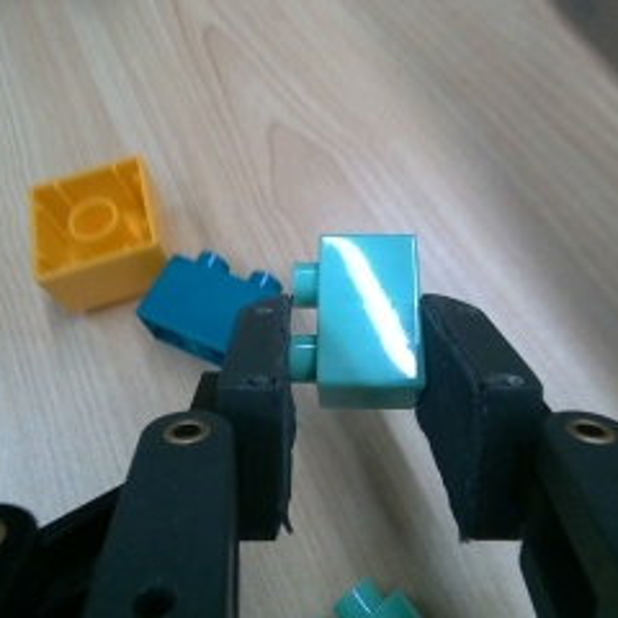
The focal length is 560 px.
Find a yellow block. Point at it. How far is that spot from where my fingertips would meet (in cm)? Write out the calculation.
Where the fingertips would meet: pixel (354, 341), depth ≈ 11.2 cm
Yellow block: pixel (101, 258), depth ≈ 13.7 cm
Forward = object depth − fingertip depth = 13.7 − 11.2 = 2.5 cm
Right of the fingertips ≈ -6.0 cm
Down from the fingertips ≈ -1.9 cm
Distance = √(forward² + right² + down²) = √(2.5² + (-6.0)² + (-1.9)²) = 6.8 cm
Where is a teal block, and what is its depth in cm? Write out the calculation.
Position in the image: (361, 356)
Edges: (357, 235), (357, 408)
Size in pixels = 408 − 235 = 173 px
Actual size ≈ 3.0 cm
Depth = focal length × actual size / size in pixels = 560 × 3.0 / 173 = 9.7 cm
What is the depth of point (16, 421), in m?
0.144
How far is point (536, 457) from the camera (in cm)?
7.1
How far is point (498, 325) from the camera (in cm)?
14.3
